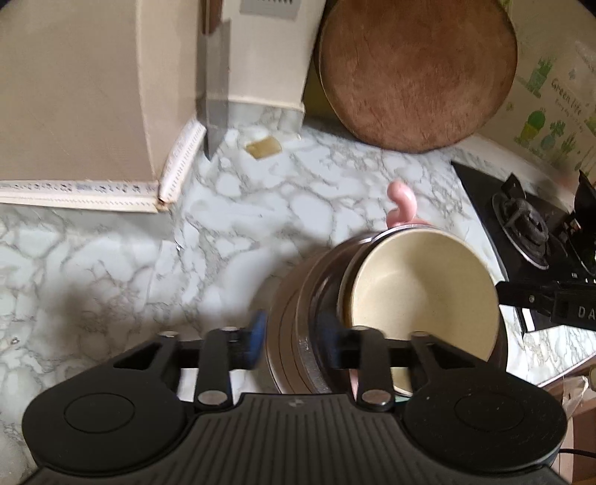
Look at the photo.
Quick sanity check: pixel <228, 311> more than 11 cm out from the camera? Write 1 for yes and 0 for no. 1
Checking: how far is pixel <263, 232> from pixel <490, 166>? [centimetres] 67.2 cm.
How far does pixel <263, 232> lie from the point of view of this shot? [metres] 0.320 m.
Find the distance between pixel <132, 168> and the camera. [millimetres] 219 mm.
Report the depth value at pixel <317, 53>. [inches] 12.9 in.
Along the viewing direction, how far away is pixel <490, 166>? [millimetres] 604 mm.
